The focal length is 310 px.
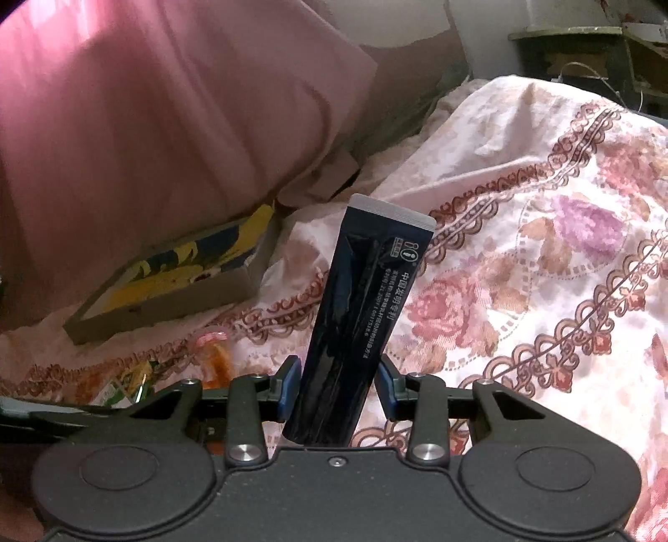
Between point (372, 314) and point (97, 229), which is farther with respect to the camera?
point (97, 229)

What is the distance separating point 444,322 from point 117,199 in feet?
2.233

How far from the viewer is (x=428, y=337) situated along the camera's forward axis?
0.234m

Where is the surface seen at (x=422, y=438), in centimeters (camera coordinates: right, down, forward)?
(1.8, 3.4, 6.1)

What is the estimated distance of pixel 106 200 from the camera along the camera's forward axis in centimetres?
52.9

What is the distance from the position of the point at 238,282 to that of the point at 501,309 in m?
0.260

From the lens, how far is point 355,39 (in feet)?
1.747

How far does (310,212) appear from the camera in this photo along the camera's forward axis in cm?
48.0

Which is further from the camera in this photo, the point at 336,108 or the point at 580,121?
the point at 336,108

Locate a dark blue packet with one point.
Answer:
[358, 329]

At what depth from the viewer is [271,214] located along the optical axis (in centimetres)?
49.2

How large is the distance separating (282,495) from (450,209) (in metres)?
0.322

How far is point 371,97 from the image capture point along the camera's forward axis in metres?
0.602

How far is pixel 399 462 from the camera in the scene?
0.054 meters

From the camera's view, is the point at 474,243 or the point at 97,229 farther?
the point at 97,229

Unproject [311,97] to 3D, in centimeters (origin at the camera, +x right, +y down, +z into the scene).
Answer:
(-4.5, -30.9, 43.9)

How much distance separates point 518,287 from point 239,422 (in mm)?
244

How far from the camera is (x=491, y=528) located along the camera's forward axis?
0.034 meters
